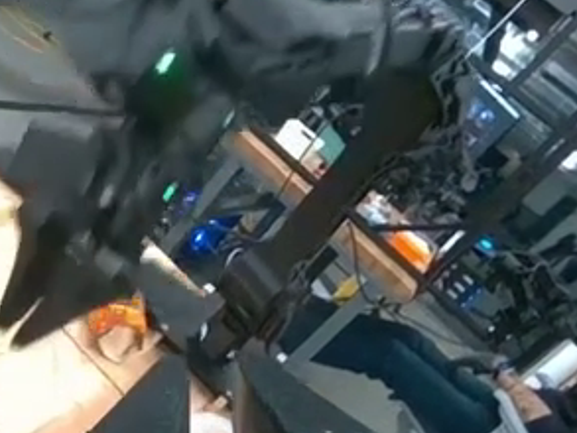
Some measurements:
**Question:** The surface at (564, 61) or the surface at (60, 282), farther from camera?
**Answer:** The surface at (564, 61)

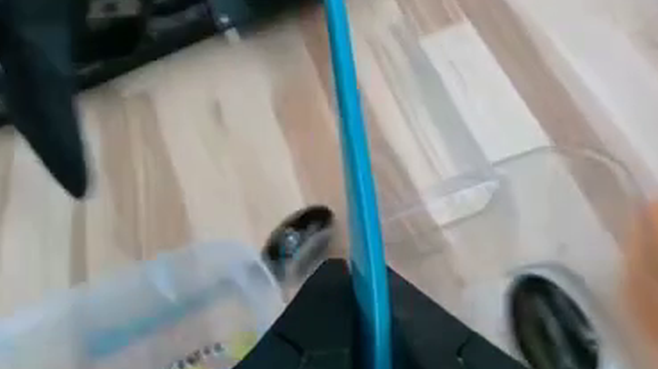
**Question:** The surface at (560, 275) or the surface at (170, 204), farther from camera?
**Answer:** The surface at (170, 204)

